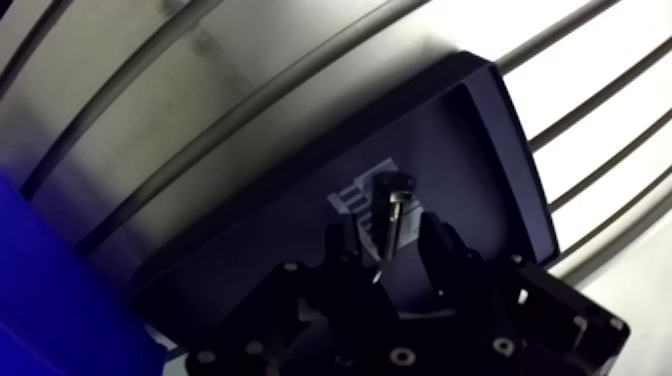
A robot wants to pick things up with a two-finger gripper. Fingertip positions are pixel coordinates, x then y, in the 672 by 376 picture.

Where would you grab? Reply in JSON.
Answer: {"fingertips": [[258, 158], [292, 198]]}

